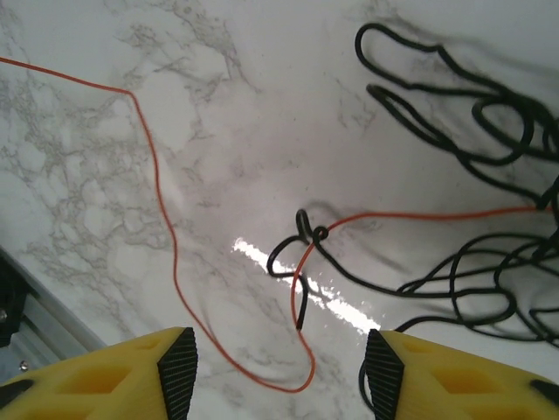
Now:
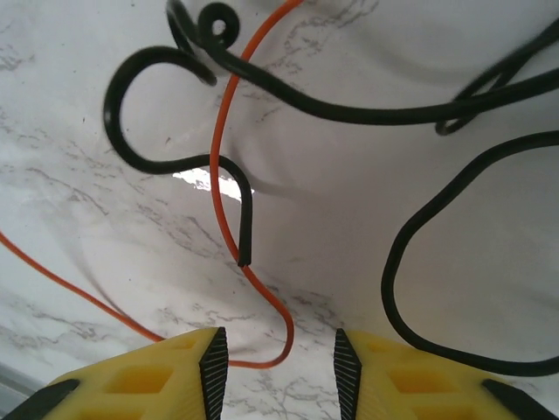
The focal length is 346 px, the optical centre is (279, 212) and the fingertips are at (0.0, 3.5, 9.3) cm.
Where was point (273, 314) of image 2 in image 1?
[306, 363]
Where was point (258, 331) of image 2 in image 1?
[295, 372]
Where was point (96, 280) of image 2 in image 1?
[209, 322]
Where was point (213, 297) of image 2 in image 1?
[274, 347]
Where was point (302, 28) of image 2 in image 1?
[347, 228]
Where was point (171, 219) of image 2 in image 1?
[263, 297]
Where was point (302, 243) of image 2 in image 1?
[330, 327]
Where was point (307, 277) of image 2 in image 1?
[329, 347]
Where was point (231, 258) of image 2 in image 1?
[292, 325]
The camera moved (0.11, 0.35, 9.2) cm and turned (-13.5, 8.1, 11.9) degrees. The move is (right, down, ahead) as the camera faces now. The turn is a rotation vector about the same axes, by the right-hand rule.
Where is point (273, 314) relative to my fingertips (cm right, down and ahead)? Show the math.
In image 1: (306, 363)
Lens distortion: small
Without the rotation = (306, 363) rotated by (13.5, -8.1, -11.9) degrees = (277, 270)
Disparity in y = 270 - 314 = -44 px
Pixels from centre = 270 - 212 = 58 px
Depth = (focal length * move down - pixels from centre * move ahead) / disparity = (346 * 0.35 - 58 * 9.2) / (-44) = (121.1 - 533.6) / (-44) = -412.5 / (-44) = 9.4 cm
Right of the camera = (x - centre x) * depth / focal length = (273 - 279) * 9.4 / 346 = -0.2 cm
Down from the camera = (y - centre y) * depth / focal length = (314 - 212) * 9.4 / 346 = 2.8 cm
Offset = (right, down, depth) - fingertips = (-0.2, 2.8, 9.4) - (0.0, 3.5, 9.3) = (-0.2, -0.7, 0.1) cm
Between the fingers? yes
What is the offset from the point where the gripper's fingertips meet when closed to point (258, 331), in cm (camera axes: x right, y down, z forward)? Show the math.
In image 1: (295, 372)
Lens distortion: small
Without the rotation = (295, 372) rotated by (13.5, -8.1, -11.9) degrees = (269, 280)
Disparity in y = 280 - 331 = -51 px
Pixels from centre = 280 - 212 = 68 px
Depth = (focal length * move down - pixels from centre * move ahead) / disparity = (346 * 0.35 - 68 * 9.2) / (-51) = (121.1 - 625.6) / (-51) = -504.5 / (-51) = 9.9 cm
Right of the camera = (x - centre x) * depth / focal length = (258 - 279) * 9.9 / 346 = -0.6 cm
Down from the camera = (y - centre y) * depth / focal length = (331 - 212) * 9.9 / 346 = 3.4 cm
Offset = (right, down, depth) - fingertips = (-0.6, 3.4, 9.9) - (0.0, 3.5, 9.3) = (-0.6, -0.1, 0.6) cm
Between the fingers? maybe
